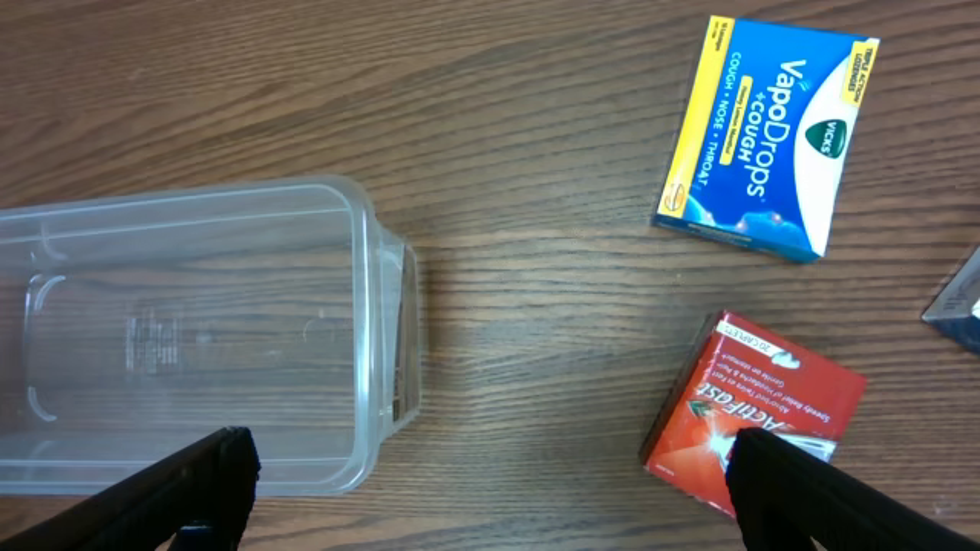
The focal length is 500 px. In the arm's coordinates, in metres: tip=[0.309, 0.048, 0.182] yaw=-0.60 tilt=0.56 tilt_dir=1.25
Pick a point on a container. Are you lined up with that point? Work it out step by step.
Container: pixel (209, 306)
Where the gripper would land: (544, 370)
Gap right in the picture ≈ -0.223 m
Gap up in the picture ≈ 0.036 m
Picture right, in the arm's axes = (cos(yaw), sin(yaw)) = (cos(-0.60), sin(-0.60)) = (0.825, -0.565)
Picture up, in the arm's axes = (-sin(yaw), cos(yaw)) = (0.565, 0.825)
Move = gap right × picture right + gap up × picture up = -0.223 × (0.825, -0.565) + 0.036 × (0.565, 0.825) = (-0.164, 0.156) m
Goal = tip + move = (0.309, 0.048) + (-0.164, 0.156) = (0.145, 0.204) m
Length of the move = √((-0.164)² + 0.156²) = 0.226 m
Lined up (within 0.02 m)? 0.226 ≥ 0.02, so no
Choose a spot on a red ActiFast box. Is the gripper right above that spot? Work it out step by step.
Red ActiFast box: pixel (754, 381)
Where the gripper would land: (544, 370)
Gap right in the picture ≈ 0.101 m
Gap up in the picture ≈ -0.001 m
Picture right, in the arm's axes = (cos(yaw), sin(yaw)) = (cos(-0.60), sin(-0.60)) = (0.825, -0.565)
Picture up, in the arm's axes = (-sin(yaw), cos(yaw)) = (0.565, 0.825)
Move = gap right × picture right + gap up × picture up = 0.101 × (0.825, -0.565) + (-0.001) × (0.565, 0.825) = (0.083, -0.058) m
Goal = tip + move = (0.309, 0.048) + (0.083, -0.058) = (0.392, -0.010) m
Length of the move = √(0.083² + (-0.058)²) = 0.101 m
Lined up (within 0.02 m)? 0.101 ≥ 0.02, so no
